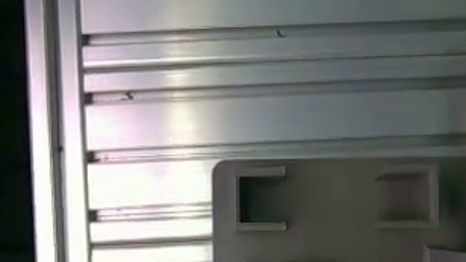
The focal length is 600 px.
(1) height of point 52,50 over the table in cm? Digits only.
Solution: 0.0
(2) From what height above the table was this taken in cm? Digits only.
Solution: 40.8
